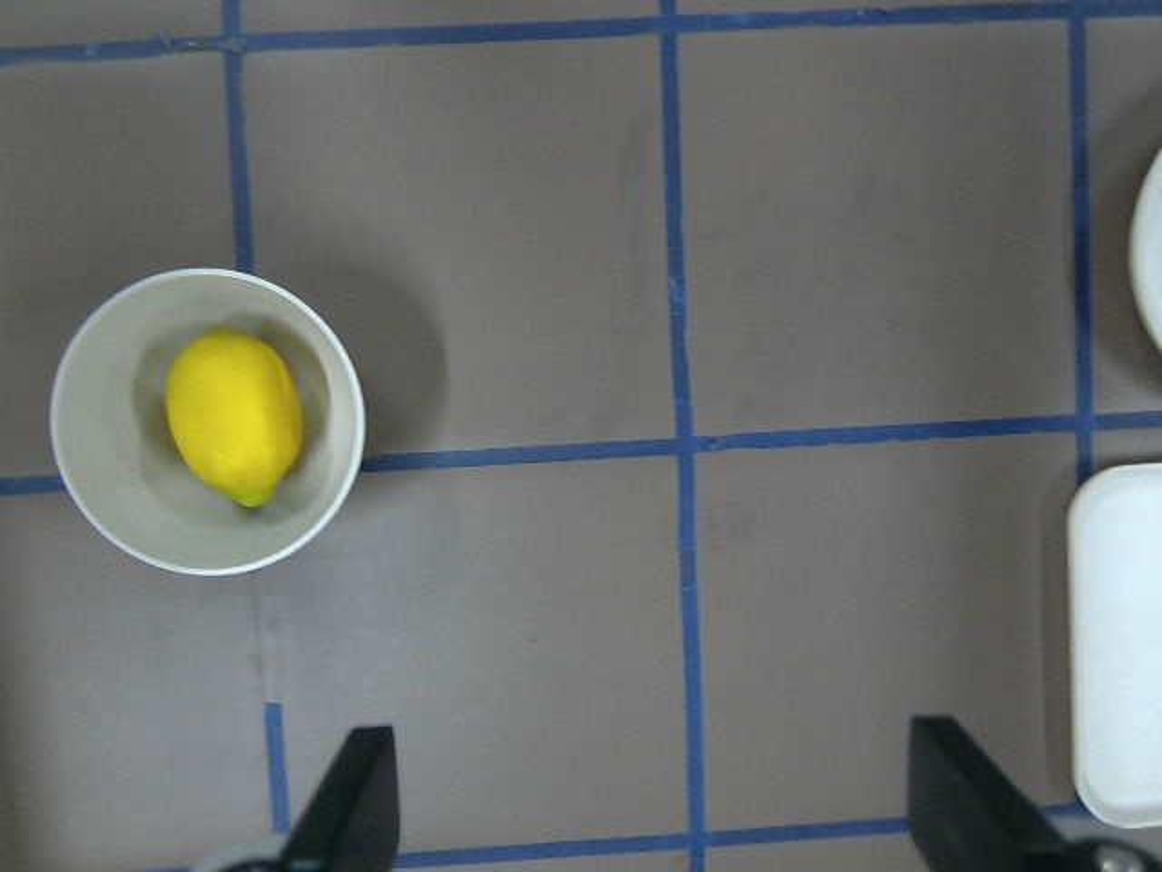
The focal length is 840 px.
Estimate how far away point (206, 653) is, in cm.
49.0
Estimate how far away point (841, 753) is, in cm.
50.4
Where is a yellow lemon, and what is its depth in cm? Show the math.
Position in the image: (231, 398)
Edge pixels: (170, 371), (297, 453)
Size in pixels = sqrt((297 - 170)**2 + (453 - 371)**2) = 151 px
Physical size ~ 7.4 cm
Distance from the camera = focal length * physical size / size in pixels = 840 * 7.4 / 151 = 41.2 cm
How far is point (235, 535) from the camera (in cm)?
44.9
